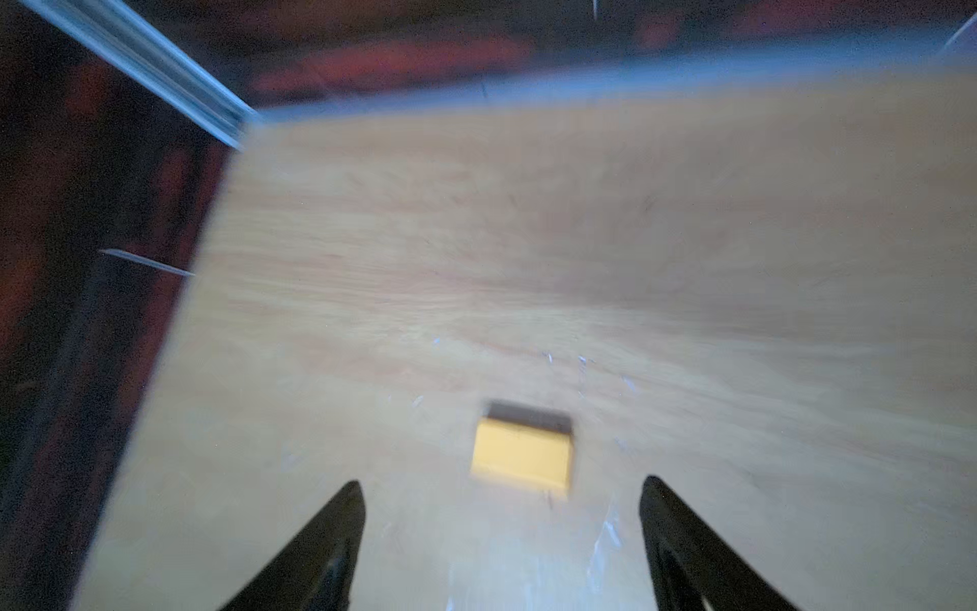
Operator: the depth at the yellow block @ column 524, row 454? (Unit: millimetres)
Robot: ~221 mm.
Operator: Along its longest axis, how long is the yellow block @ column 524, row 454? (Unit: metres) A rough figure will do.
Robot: ~0.06 m.
